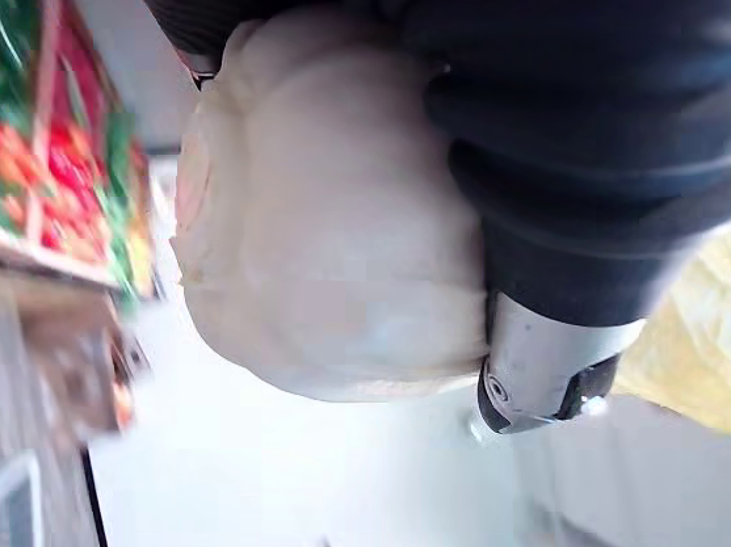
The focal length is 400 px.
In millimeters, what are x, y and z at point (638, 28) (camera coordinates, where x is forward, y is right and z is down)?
(41, 28, -25)

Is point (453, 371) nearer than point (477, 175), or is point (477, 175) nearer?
point (477, 175)

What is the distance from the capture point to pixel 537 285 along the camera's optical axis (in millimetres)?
73

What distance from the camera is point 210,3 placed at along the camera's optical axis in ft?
0.294

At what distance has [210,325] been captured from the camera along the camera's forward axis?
0.316 feet

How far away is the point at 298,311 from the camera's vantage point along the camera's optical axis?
0.276 ft

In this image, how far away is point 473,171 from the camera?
64mm

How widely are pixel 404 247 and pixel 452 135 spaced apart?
23mm

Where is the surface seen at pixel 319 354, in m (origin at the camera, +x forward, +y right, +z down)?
(0.089, -0.010, 0.018)

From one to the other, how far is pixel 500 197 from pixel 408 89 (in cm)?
3.1

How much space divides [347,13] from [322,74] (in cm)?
1.2

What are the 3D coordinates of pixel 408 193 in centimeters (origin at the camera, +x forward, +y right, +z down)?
(7.6, 0.8, -1.6)

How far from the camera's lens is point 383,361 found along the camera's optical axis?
0.090m

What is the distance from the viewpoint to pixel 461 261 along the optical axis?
8.2 centimetres

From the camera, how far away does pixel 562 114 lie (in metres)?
0.050

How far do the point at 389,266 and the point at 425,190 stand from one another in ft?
0.055

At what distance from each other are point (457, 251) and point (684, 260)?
3.7cm

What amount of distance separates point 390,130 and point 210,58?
0.215 ft

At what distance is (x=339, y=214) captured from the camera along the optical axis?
0.250ft
